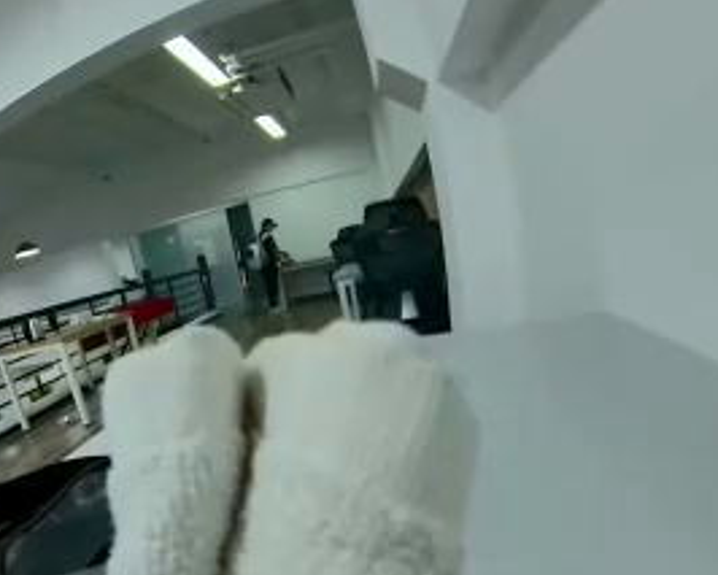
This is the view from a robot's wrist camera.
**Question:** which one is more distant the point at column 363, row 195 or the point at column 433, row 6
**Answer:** The point at column 363, row 195, by depth.

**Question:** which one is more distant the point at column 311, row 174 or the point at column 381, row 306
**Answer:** The point at column 311, row 174, by depth.

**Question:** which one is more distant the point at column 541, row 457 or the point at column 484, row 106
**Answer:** The point at column 484, row 106, by depth.

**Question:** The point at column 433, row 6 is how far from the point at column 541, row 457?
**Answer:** Close to 1.32 m.

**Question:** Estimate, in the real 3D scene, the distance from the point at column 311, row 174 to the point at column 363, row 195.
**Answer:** Somewhere around 0.74 m.

